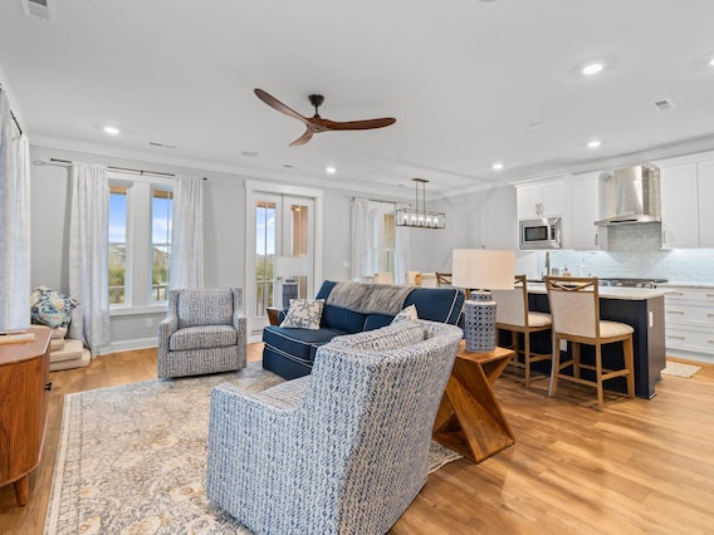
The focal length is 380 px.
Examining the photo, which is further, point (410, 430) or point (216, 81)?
point (216, 81)

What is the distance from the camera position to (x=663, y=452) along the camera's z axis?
2.28 metres

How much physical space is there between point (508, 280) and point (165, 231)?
4.76m

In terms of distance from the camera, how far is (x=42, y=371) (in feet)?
6.72

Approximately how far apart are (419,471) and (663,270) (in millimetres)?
5059

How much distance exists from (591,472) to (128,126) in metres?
5.11

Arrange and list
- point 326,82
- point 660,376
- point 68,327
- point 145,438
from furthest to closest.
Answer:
point 68,327 → point 660,376 → point 326,82 → point 145,438

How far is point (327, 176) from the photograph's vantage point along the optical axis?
6.50 meters

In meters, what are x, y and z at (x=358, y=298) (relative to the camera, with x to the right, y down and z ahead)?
(0.02, 0.32, 3.87)

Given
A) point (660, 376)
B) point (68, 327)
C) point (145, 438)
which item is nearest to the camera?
point (145, 438)

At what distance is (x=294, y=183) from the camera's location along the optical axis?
6432mm

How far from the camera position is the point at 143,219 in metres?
5.24

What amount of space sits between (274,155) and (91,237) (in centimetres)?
249

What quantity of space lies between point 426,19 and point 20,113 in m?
4.04

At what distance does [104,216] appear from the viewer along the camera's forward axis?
190 inches

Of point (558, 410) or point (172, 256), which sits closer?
point (558, 410)

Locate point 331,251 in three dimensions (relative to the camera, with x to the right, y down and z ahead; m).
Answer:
(-0.46, -0.28, 6.83)

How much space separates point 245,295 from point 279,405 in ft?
15.0

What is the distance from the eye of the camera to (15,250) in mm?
3495

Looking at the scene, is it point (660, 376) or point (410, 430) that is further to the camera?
point (660, 376)

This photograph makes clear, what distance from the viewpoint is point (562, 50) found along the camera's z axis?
2.57m

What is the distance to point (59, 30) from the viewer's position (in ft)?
8.20

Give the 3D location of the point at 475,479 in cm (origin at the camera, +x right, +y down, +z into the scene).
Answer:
(66, 117, 205)
